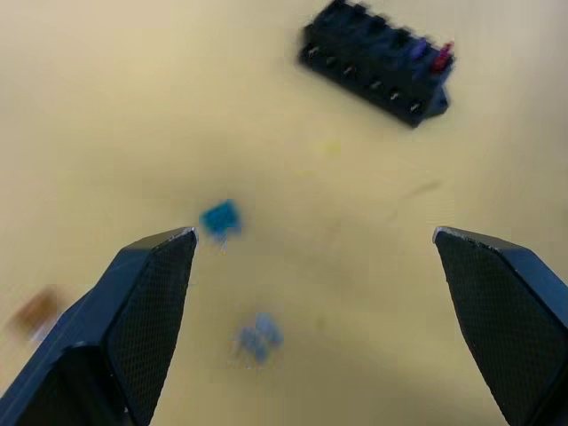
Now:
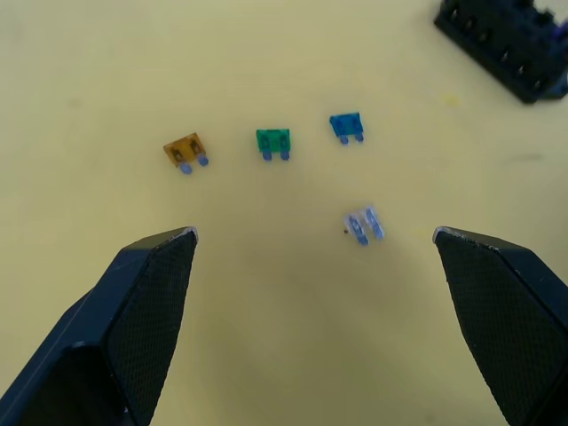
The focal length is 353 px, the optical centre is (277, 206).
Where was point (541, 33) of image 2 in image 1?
[403, 55]
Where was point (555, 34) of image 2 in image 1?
[416, 52]
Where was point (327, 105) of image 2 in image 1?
[193, 201]
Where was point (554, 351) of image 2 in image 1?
on the gripper
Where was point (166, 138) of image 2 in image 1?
out of view
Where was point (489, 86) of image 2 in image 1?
[369, 119]
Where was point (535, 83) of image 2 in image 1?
[412, 107]
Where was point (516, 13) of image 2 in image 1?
[372, 40]
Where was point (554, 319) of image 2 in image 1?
on the gripper
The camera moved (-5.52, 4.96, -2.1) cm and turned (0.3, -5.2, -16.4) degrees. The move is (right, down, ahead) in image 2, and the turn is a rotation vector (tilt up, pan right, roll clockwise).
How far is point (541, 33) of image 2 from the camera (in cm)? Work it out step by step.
Match in image 1: (403, 55)
Lens distortion: too large to triangulate
Depth by eye ~ 22.6 cm
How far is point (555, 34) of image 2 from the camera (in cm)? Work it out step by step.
Match in image 1: (416, 52)
Lens distortion: too large to triangulate
Depth by eye ~ 22.6 cm
